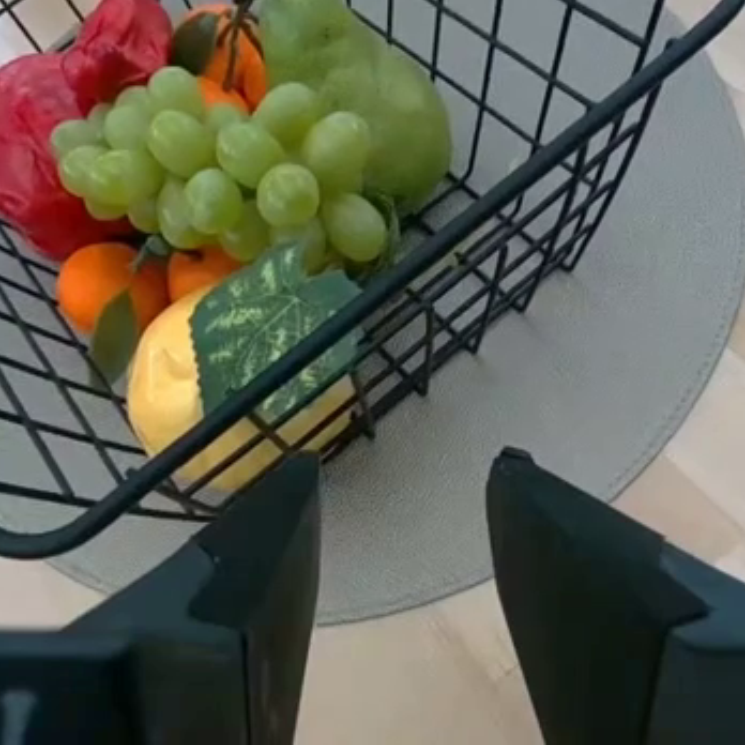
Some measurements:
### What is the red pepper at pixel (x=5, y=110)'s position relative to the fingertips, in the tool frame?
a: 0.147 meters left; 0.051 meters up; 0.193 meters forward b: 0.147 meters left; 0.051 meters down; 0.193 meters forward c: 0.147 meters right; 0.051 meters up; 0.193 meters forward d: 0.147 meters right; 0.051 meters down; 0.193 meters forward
a

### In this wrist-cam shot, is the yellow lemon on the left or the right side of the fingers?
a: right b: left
b

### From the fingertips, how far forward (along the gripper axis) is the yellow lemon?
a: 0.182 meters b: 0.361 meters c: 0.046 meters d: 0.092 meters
d

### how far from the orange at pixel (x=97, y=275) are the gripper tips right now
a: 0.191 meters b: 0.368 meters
a

